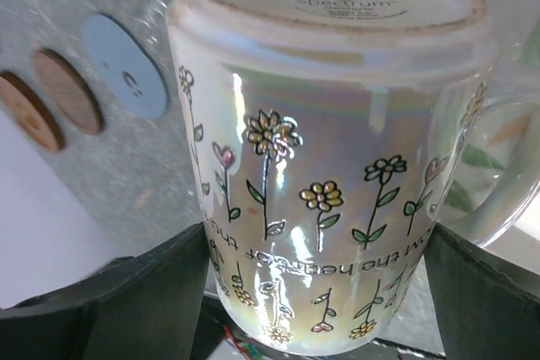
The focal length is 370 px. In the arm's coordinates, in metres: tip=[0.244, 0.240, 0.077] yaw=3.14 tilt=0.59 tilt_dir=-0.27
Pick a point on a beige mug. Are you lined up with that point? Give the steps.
Beige mug: pixel (341, 79)
Where the gripper would land: (316, 230)
Offset right in the image ≈ 0.025 m
Offset up in the image ≈ 0.083 m
Image right, in the arm's axes = (cos(yaw), sin(yaw)) = (cos(3.14), sin(3.14)) = (-1.000, 0.002)
Image up, in the arm's axes = (-sin(yaw), cos(yaw)) = (-0.002, -1.000)
Move = offset right × image right + offset up × image up = 0.025 × (-1.000, 0.002) + 0.083 × (-0.002, -1.000) = (-0.025, -0.083) m
New position = tip + move = (0.244, 0.240) + (-0.025, -0.083) = (0.219, 0.157) m
Length of the move = √((-0.025)² + (-0.083)²) = 0.087 m
Lined up (within 0.02 m)? 0.087 ≥ 0.02, so no
